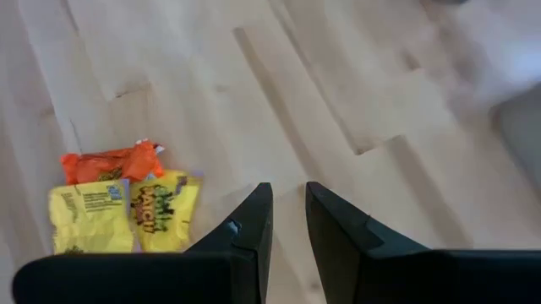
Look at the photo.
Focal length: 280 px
Determine how far the end effector tips are from the yellow candy packet @ column 164, row 195. Answer in a sentence.
Answer:
The gap between the jaw tips and the yellow candy packet @ column 164, row 195 is about 0.143 m.
What left-right shift would put the TCP in line with the orange candy packet @ column 132, row 164? Answer in a sentence.
Answer:
I need to move sideways to line up with the orange candy packet @ column 132, row 164, and the move is 0.116 m to the left.
